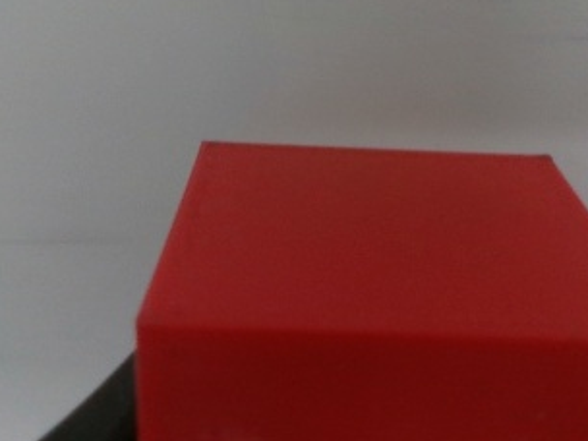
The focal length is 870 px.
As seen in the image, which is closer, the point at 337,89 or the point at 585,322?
the point at 585,322

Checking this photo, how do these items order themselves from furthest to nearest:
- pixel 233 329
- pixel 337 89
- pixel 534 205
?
pixel 337 89 > pixel 534 205 > pixel 233 329

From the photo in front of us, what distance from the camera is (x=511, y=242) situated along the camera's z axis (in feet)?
0.309

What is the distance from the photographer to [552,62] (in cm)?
15.7

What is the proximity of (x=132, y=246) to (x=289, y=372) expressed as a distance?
100 mm

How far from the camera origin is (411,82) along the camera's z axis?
15.9 centimetres

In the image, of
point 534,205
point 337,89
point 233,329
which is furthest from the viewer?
point 337,89

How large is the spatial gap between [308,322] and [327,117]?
9.0 centimetres

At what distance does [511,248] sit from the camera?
0.093 metres

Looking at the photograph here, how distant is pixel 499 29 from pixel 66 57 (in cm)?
7.8

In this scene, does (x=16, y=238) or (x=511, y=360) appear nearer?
(x=511, y=360)

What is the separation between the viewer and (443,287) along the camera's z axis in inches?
3.27

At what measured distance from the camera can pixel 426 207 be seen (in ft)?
0.332

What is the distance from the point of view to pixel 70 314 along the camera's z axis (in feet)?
0.574

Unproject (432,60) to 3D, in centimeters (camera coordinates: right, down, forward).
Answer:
(2.5, -2.9, 15.7)

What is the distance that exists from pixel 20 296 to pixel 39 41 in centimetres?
5.1

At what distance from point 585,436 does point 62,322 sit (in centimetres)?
11.9

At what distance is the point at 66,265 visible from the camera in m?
0.171

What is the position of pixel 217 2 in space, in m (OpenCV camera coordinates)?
(-0.014, -0.039, 0.154)

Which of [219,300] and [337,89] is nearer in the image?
[219,300]

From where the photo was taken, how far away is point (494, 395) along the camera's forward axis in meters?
0.077

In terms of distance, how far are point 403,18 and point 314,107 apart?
0.023m

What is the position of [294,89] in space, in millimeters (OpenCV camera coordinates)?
(0, -24, 159)
